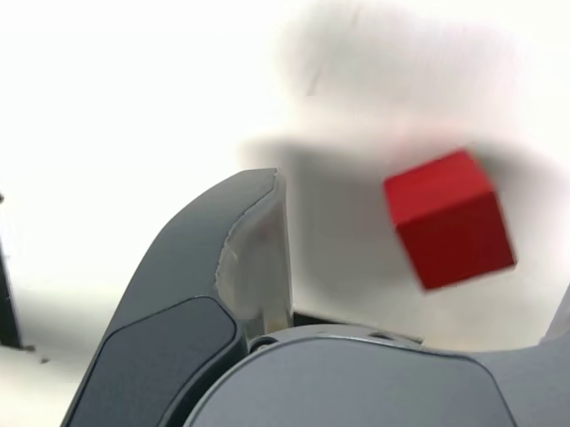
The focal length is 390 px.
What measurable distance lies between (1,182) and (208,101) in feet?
0.429

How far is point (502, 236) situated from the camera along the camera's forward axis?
0.151m

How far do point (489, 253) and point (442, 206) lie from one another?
2.9 centimetres

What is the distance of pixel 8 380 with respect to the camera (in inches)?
12.37

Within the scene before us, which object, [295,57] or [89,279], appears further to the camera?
[89,279]

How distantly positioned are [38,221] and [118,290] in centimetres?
6.2

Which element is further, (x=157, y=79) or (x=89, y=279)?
(x=89, y=279)

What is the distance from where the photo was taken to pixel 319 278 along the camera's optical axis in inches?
8.85

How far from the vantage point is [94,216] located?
8.52 inches

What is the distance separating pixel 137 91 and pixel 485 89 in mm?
152

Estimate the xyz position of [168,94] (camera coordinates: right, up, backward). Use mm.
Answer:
(-53, 54, -175)

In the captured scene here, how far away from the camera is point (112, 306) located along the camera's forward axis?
0.255 meters

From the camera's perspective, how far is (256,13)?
154 millimetres

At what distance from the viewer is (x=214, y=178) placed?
196 millimetres

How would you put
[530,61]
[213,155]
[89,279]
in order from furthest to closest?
[89,279], [213,155], [530,61]

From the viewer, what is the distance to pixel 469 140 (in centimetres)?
17.3

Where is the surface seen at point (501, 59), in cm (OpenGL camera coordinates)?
(8.6, 6.1, -15.4)
